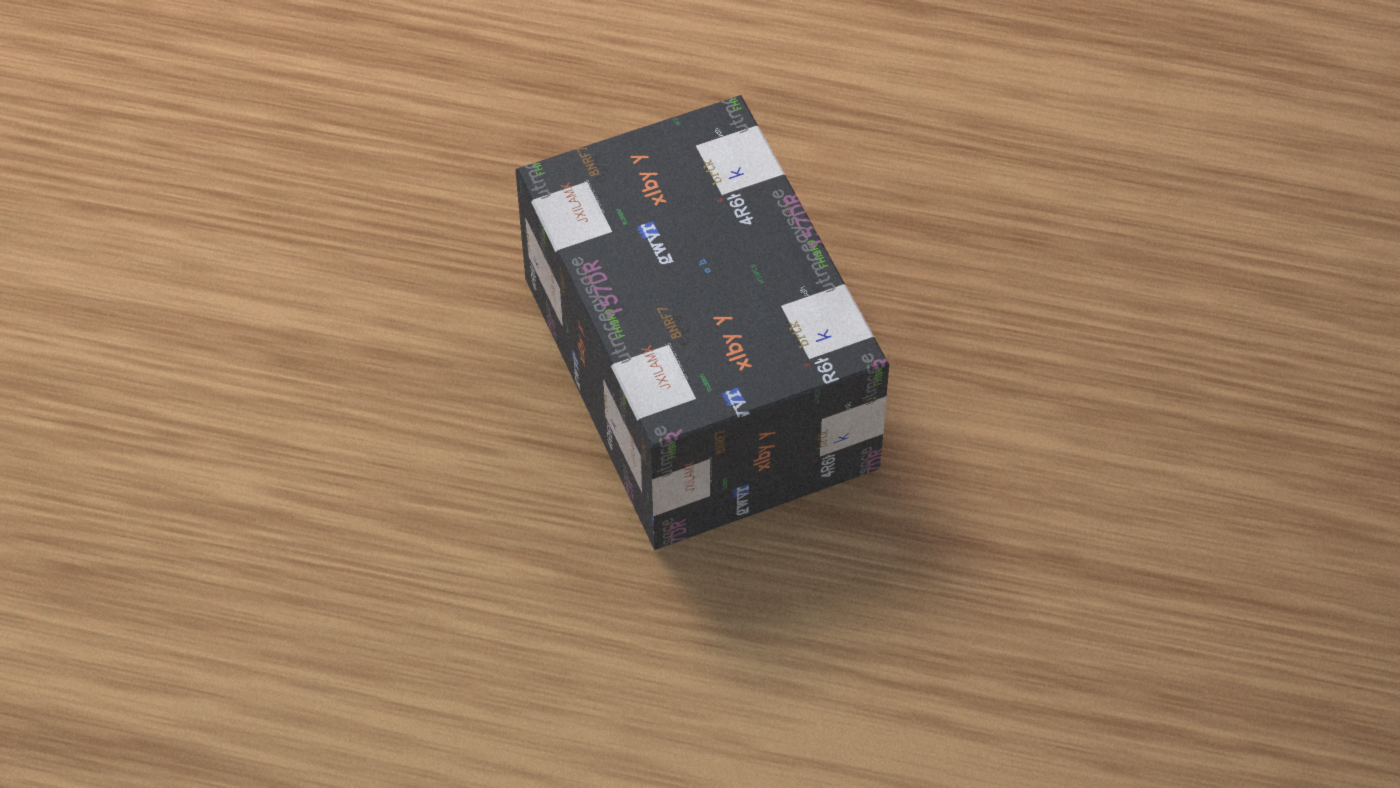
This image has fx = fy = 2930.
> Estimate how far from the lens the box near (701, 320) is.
91.3 cm
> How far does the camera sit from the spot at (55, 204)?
101.7 cm
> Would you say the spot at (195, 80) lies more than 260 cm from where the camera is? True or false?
False
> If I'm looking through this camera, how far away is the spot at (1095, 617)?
92.5 cm
